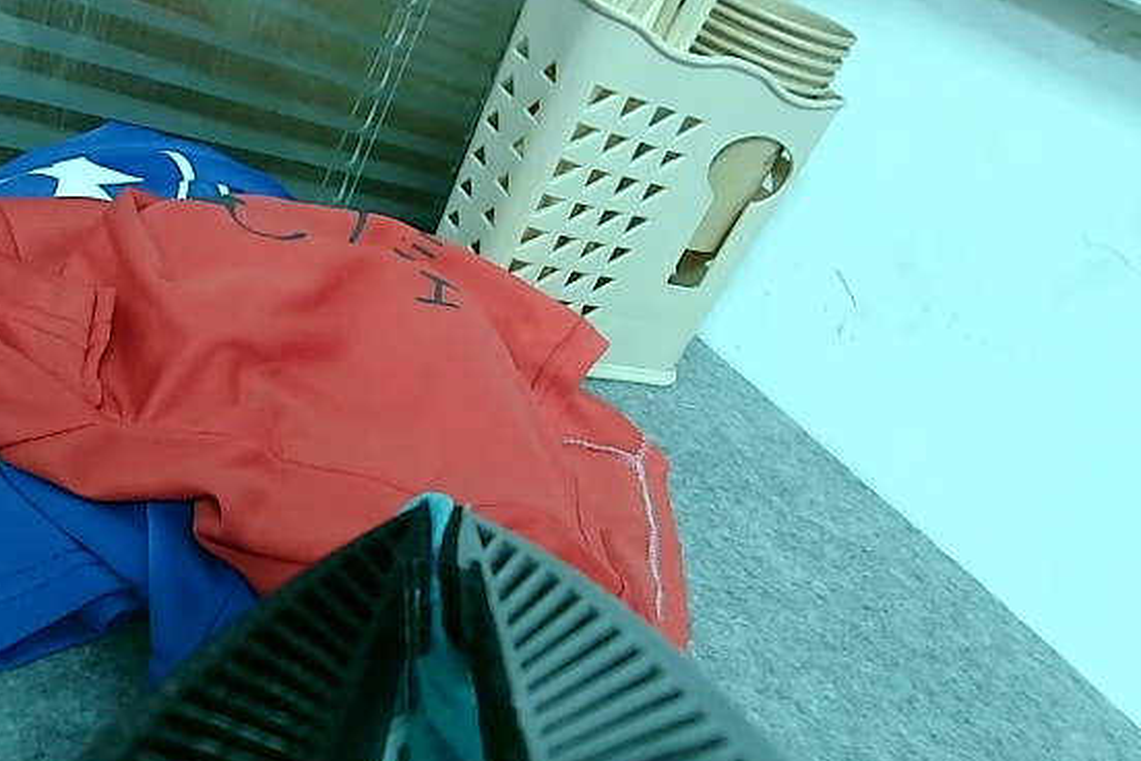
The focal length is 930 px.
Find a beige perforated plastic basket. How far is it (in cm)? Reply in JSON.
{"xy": [625, 166], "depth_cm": 40.7}
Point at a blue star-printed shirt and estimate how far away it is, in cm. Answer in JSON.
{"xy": [3, 549], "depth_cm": 21.3}
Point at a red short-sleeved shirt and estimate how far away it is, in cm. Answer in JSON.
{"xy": [273, 375], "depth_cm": 27.2}
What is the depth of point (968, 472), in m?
0.491
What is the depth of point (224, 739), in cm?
8.7
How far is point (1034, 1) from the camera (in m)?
0.473
